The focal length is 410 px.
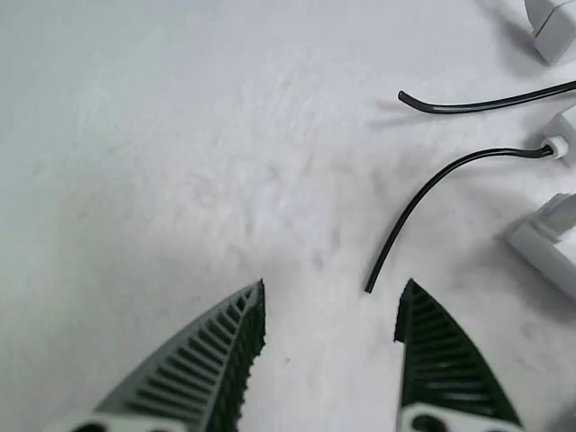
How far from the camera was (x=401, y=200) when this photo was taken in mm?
191

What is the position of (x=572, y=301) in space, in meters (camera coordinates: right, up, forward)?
(0.121, -0.037, 0.169)

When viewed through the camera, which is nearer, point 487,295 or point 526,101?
point 487,295

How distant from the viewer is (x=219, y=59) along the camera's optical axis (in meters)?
0.23

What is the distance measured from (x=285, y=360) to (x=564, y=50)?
201 millimetres

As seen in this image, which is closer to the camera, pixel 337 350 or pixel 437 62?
pixel 337 350

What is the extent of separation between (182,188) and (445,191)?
0.409 feet

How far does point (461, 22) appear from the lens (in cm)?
21.8

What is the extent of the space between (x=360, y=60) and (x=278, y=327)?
0.14 m

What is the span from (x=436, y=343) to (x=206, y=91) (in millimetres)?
173

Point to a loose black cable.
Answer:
(432, 180)

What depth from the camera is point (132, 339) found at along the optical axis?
0.18m

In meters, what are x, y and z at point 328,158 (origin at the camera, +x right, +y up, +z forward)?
(0.024, 0.026, 0.200)

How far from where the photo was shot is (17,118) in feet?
0.73

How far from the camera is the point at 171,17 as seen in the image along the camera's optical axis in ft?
0.78

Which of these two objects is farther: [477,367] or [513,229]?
[513,229]

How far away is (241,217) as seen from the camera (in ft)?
0.63

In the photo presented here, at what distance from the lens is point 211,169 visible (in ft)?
0.67
